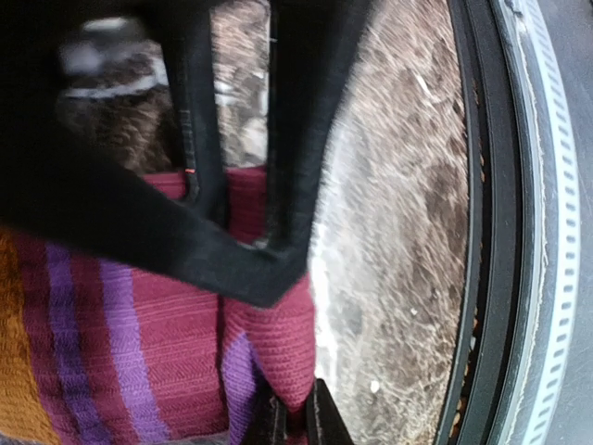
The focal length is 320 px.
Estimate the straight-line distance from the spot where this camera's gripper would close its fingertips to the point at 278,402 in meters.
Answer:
0.019

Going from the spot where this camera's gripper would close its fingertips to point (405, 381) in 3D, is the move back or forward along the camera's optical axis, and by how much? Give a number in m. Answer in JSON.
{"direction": "forward", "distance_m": 0.026}

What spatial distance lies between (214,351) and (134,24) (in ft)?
0.402

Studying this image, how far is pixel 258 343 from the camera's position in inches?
3.23

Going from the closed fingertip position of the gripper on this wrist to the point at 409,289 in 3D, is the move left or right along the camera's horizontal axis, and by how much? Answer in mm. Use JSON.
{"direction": "right", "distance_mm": 46}

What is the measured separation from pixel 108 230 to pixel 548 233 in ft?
0.672

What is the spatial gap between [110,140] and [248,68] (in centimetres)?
5.6

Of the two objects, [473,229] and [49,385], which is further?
[473,229]

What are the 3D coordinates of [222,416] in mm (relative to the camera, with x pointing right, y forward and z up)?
(-22, 90, -63)

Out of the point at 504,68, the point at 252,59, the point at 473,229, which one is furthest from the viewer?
the point at 504,68

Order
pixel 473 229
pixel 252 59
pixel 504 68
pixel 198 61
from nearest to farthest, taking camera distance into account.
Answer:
1. pixel 198 61
2. pixel 252 59
3. pixel 473 229
4. pixel 504 68

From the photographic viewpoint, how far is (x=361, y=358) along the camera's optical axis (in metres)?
0.112

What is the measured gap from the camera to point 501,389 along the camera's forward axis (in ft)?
0.437

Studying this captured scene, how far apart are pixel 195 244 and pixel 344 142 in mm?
84

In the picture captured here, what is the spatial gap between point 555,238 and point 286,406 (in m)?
0.181

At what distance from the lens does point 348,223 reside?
114mm

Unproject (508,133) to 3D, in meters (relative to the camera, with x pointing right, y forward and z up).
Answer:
(0.123, 0.144, 0.050)

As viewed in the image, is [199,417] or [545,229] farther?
[545,229]

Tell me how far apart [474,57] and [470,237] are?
10.7cm

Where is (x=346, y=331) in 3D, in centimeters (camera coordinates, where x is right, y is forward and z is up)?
(2.1, 11.1, -3.9)

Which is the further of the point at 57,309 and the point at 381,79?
the point at 381,79

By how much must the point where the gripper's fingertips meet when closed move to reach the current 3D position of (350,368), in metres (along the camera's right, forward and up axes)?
(0.021, 0.020, -0.003)

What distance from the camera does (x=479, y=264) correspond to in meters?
0.131

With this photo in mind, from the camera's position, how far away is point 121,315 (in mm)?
83

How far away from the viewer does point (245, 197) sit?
90 millimetres

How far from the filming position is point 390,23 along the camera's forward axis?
128 millimetres

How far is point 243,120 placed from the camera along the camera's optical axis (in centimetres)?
10.6
